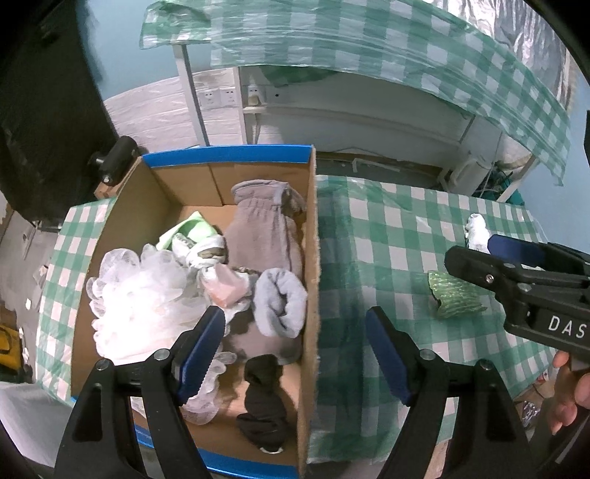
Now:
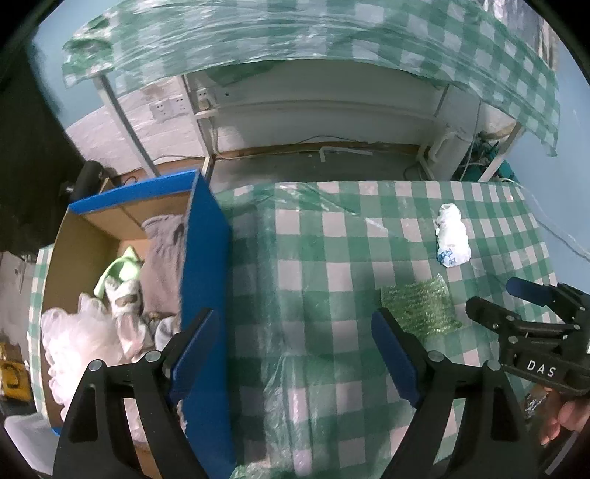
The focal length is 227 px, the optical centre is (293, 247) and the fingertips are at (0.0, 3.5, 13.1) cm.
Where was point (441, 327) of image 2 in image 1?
[472, 307]
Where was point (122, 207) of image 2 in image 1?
[210, 166]
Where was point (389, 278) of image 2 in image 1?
[433, 266]
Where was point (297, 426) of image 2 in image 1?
[368, 382]
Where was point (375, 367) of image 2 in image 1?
[425, 335]
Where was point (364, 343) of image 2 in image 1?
[417, 315]
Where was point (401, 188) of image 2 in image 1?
[441, 197]
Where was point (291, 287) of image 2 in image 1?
[365, 260]
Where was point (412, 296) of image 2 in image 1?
[451, 280]
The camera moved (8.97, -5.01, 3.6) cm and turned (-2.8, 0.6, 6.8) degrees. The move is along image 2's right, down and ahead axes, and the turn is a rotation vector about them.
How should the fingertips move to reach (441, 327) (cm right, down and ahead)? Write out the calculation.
In image 1: (472, 307)
Lens distortion: too large to triangulate
Depth ≈ 21.5 cm
Right of the camera ≈ 17.6 cm
Down from the camera ≈ 9.4 cm
Offset = (right, down, depth) − fingertips = (17.6, 9.4, 21.5) − (0.0, 3.5, 13.1) = (17.6, 5.9, 8.4) cm
If I closed now, would that point be between the fingertips? no
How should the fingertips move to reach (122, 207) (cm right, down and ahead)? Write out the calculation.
In image 1: (210, 166)
Lens distortion: too large to triangulate
Depth ≈ 21.1 cm
Right of the camera ≈ -20.4 cm
Down from the camera ≈ -4.9 cm
Offset = (right, down, depth) − fingertips = (-20.4, -4.9, 21.1) − (0.0, 3.5, 13.1) = (-20.4, -8.4, 8.0) cm
If I closed now, would that point be between the fingertips? no
